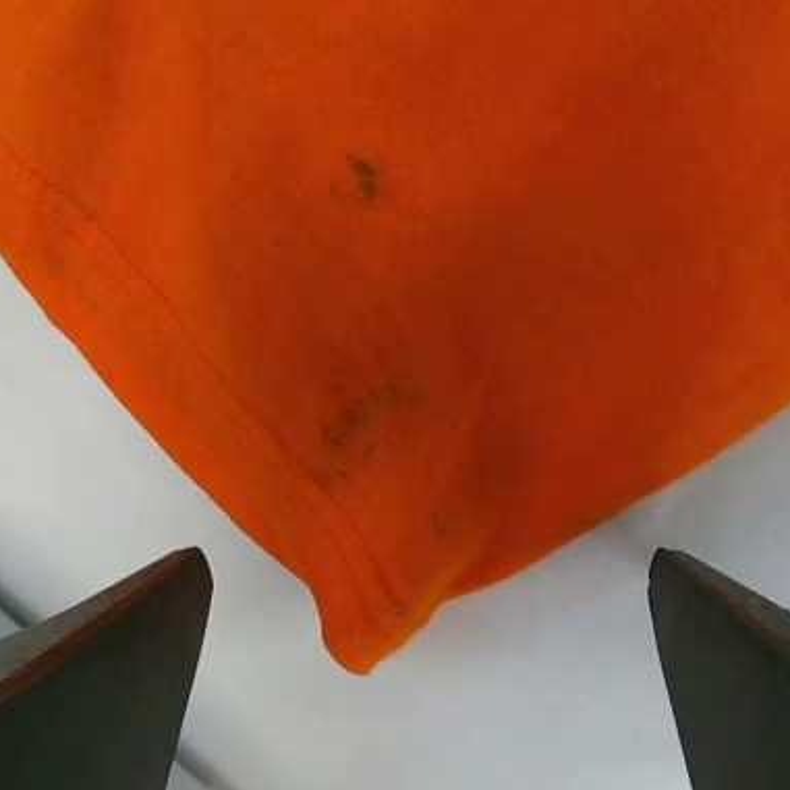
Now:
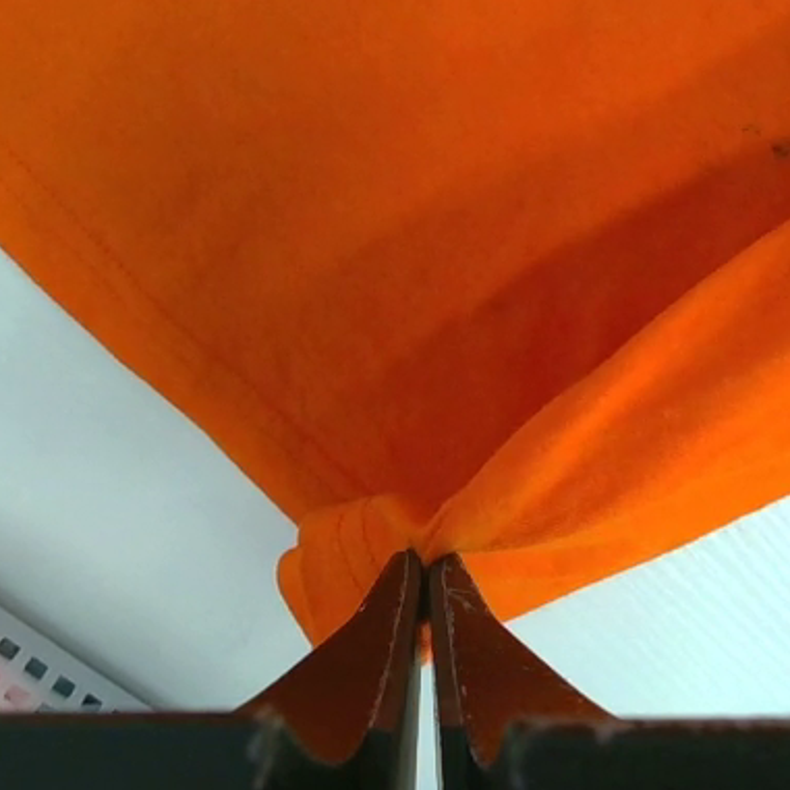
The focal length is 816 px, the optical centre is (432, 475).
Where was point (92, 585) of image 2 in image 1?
out of view
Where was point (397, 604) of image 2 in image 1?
on the gripper
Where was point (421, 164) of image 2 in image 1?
out of view
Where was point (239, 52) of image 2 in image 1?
out of view
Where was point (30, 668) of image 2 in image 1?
out of view
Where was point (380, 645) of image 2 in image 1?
on the gripper
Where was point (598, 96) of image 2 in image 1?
out of view
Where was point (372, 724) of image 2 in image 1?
on the gripper
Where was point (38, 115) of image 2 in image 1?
out of view
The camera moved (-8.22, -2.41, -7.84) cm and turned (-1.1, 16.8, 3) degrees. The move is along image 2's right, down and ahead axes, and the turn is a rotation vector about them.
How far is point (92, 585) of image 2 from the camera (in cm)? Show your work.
Match in image 1: out of view, so can't triangulate
Depth by eye: about 26.2 cm
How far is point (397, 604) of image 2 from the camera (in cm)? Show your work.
Match in image 1: it moves with the camera, so can't triangulate
Depth by eye: about 11.4 cm
